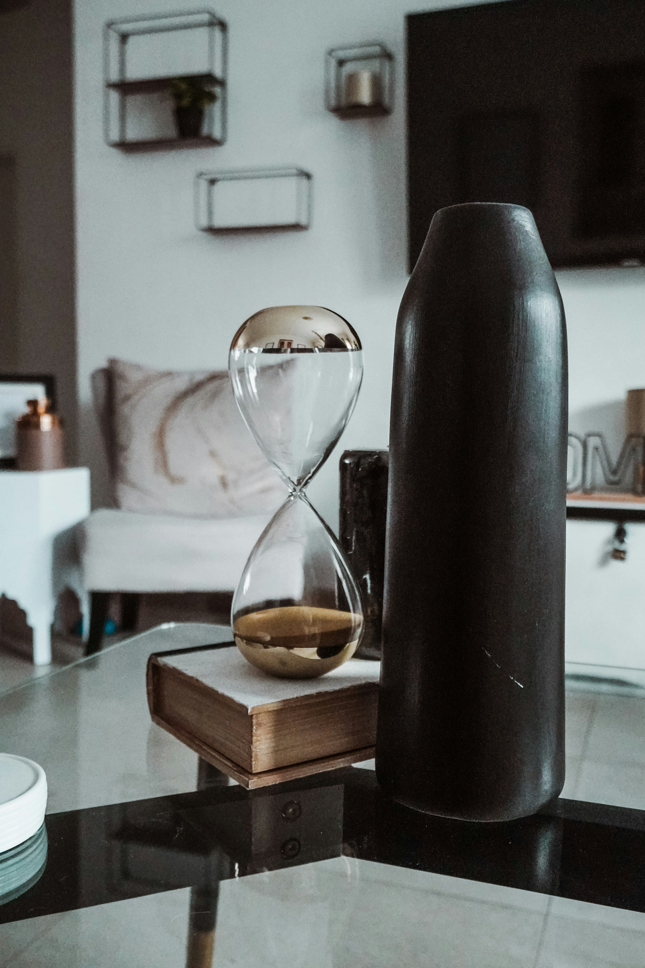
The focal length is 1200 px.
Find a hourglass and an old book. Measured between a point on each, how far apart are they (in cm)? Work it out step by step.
Hourglass: at (298, 442), depth ≈ 71.0 cm
Old book: at (263, 714), depth ≈ 66.9 cm
Gap across the image ≈ 15.4 cm
Depth gap = 71.0 - 66.9 = 4.1 cm
Distance = √(gap across the image² + depth gap²) = √(15.4² + 4.1²) = 15.9 cm
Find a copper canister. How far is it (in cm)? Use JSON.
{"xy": [39, 438], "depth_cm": 222.6}
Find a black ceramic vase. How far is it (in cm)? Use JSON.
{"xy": [478, 524], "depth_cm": 61.7}
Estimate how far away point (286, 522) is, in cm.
72.5
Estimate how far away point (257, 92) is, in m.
2.499
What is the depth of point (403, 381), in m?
0.635
